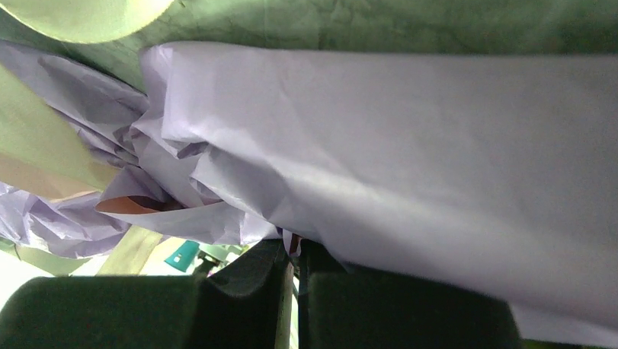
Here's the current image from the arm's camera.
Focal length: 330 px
**What is the range offset of point [167, 128] behind point [498, 92], in cm? Tell me briefly.**
by 4 centimeters

**What is the range offset of point [52, 68] behind point [265, 166], in cm? Tell me briefly.**
by 6 centimeters

**What is the range offset of point [100, 47] behind point [180, 119], in cm? Tell me briefly.**
by 3 centimeters

